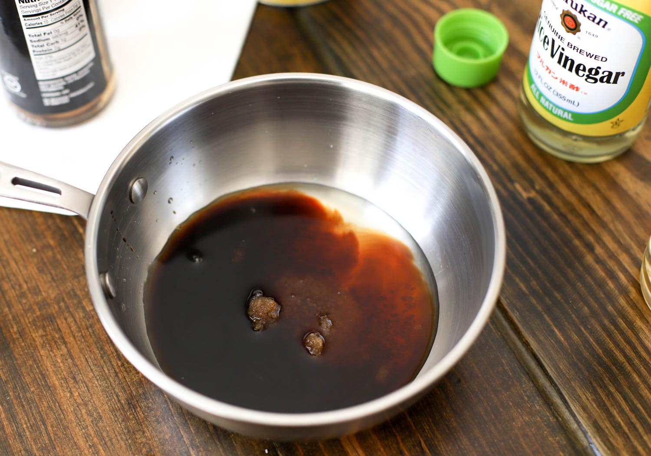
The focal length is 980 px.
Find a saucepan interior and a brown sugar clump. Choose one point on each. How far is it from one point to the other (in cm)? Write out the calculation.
Saucepan interior: at (297, 152), depth ≈ 45.1 cm
Brown sugar clump: at (261, 310), depth ≈ 39.5 cm
Gap across the image ≈ 6.9 cm
Depth gap = 45.1 - 39.5 = 5.6 cm
Straight-line distance = √(gap across the image² + depth gap²) = √(6.9² + 5.6²) = 8.9 cm
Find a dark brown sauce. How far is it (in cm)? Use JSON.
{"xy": [303, 293], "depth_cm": 40.5}
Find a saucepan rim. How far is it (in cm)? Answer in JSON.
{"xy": [293, 418], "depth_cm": 32.3}
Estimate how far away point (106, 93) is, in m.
0.475
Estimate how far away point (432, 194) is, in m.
0.426
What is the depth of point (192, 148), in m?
0.429
